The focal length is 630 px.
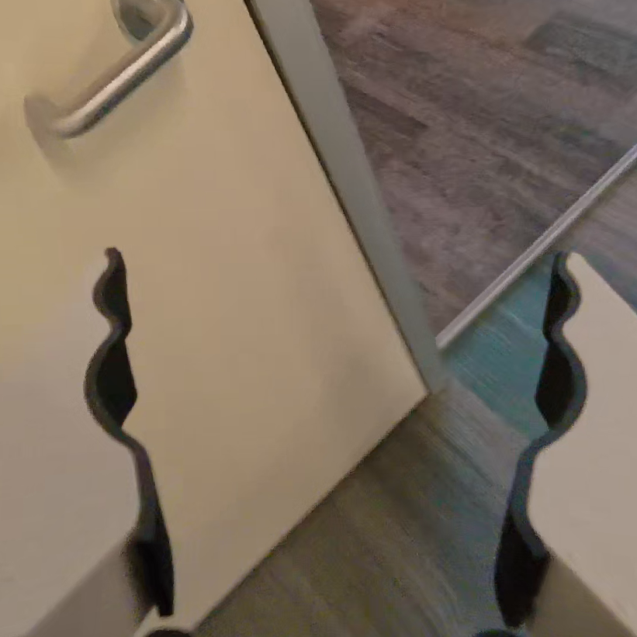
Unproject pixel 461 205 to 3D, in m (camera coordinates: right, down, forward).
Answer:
(0.323, -0.254, 1.380)

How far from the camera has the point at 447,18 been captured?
1706mm

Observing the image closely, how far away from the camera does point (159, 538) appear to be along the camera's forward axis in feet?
0.247

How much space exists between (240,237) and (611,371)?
575 millimetres

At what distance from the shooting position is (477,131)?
4.822 feet

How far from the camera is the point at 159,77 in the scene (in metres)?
0.498

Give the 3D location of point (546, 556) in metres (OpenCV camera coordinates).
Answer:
(0.025, 0.026, 0.068)

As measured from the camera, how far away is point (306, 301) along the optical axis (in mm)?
785

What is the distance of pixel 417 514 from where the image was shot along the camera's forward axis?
3.574ft

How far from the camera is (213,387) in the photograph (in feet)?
2.503

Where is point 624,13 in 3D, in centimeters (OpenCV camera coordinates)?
(75.7, -75.0, 150.2)

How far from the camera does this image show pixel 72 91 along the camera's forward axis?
18.17 inches

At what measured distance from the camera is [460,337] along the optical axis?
122.7cm
